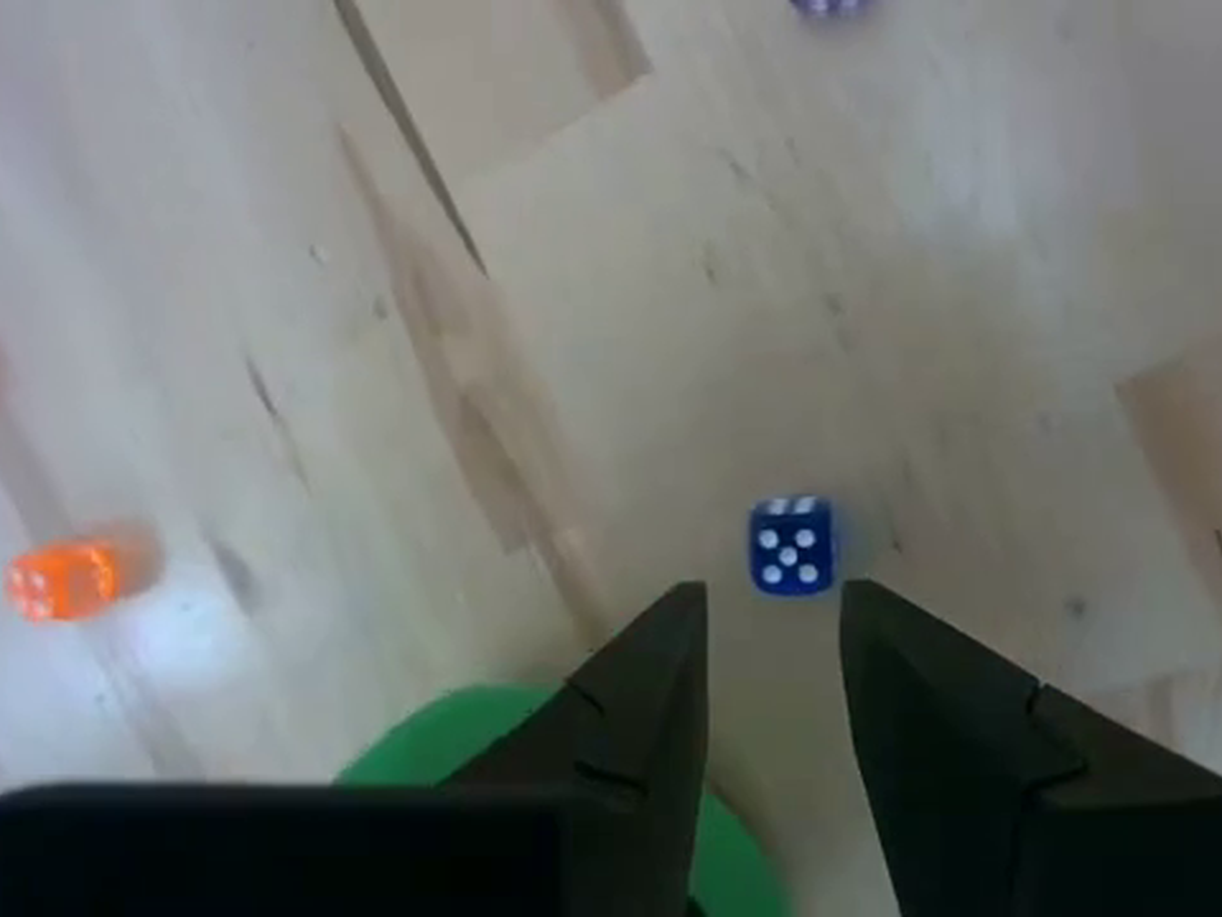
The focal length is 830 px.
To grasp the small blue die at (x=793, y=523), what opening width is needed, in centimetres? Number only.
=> 1.4
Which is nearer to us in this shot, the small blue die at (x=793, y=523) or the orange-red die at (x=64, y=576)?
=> small blue die
